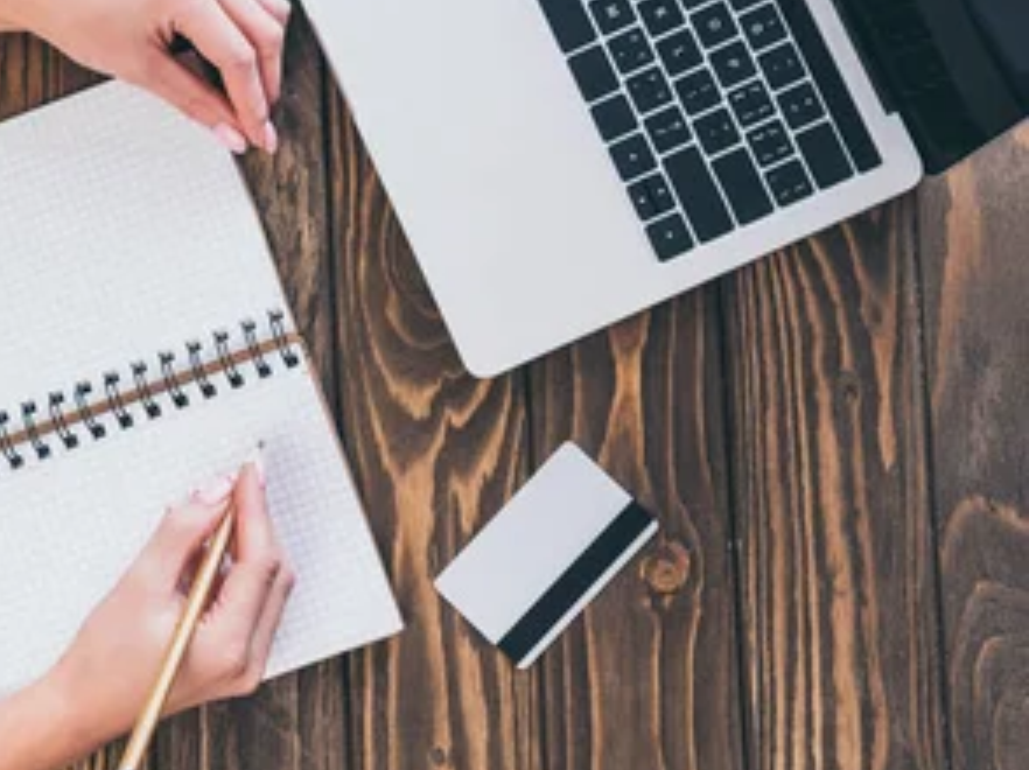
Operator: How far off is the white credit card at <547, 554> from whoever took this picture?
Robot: 1.39 metres
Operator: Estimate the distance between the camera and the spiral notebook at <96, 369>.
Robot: 1.39 metres
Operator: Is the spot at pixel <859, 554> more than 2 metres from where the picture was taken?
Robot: Nope
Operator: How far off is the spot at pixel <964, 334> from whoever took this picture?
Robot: 1.39 metres
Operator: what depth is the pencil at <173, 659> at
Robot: 1.33 metres
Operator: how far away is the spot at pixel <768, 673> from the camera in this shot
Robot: 1.39 metres
